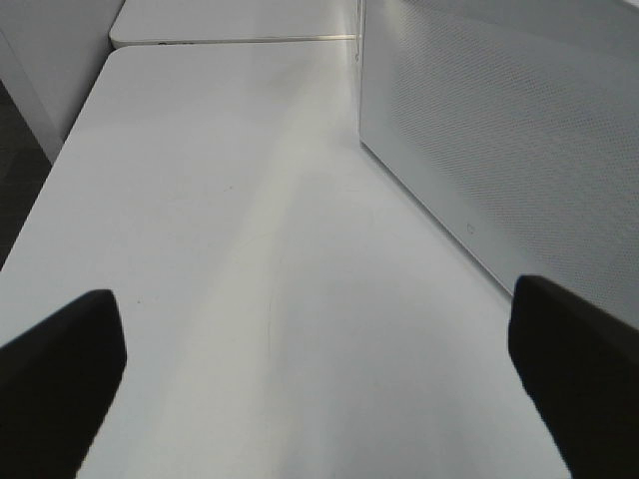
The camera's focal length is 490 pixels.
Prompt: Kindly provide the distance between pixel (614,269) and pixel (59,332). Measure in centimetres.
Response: 30.4 cm

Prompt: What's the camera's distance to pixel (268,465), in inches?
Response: 13.2 in

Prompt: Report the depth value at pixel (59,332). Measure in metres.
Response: 0.096 m

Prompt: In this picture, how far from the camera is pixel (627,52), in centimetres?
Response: 23.8 cm

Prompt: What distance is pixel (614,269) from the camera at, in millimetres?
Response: 298 mm

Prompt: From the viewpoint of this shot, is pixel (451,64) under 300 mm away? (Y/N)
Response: N

